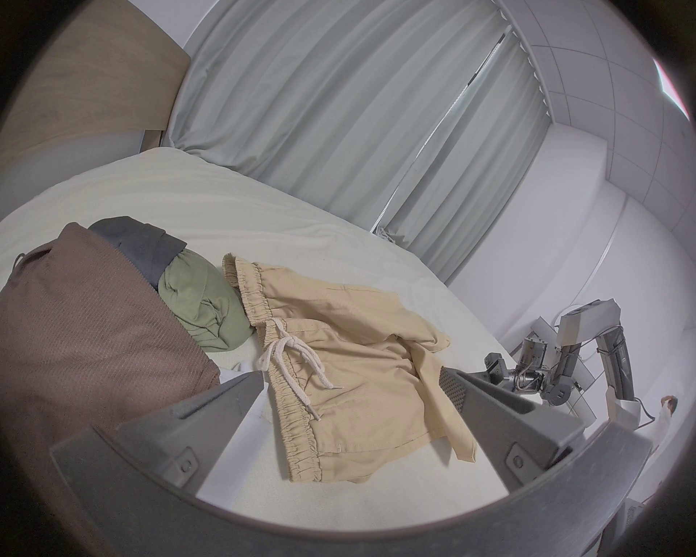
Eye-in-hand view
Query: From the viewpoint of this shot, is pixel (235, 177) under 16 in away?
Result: No
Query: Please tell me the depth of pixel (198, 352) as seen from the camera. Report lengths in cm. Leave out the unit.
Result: 13
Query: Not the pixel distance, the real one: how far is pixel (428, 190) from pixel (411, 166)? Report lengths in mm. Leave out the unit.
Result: 248
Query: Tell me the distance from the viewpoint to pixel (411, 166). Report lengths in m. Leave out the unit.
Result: 1.15
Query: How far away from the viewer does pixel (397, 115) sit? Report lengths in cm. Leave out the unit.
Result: 90
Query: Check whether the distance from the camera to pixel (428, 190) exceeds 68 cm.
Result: Yes
